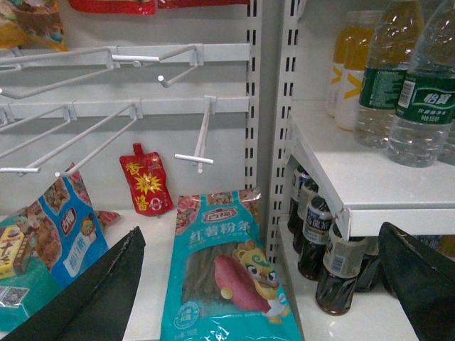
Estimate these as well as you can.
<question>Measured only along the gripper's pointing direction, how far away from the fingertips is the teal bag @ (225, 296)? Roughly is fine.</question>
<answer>It's 8 in.</answer>
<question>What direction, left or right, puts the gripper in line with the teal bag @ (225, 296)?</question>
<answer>Easy: left.</answer>
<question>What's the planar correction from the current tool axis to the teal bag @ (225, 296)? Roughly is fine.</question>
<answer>The gripper should go 1 in to the left and 12 in down.</answer>
